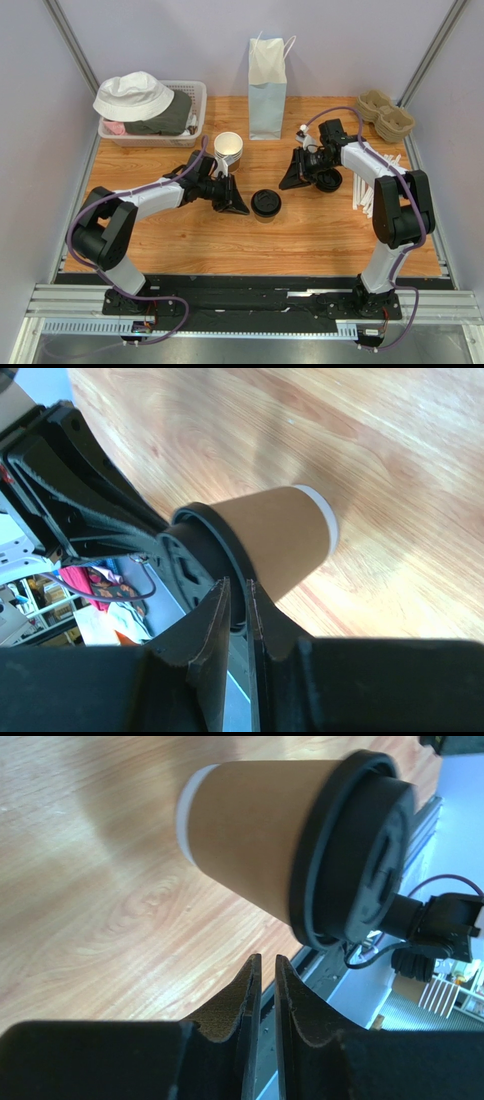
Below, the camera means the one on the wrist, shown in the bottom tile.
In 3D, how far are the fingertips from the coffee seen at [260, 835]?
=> About 5.6 centimetres.
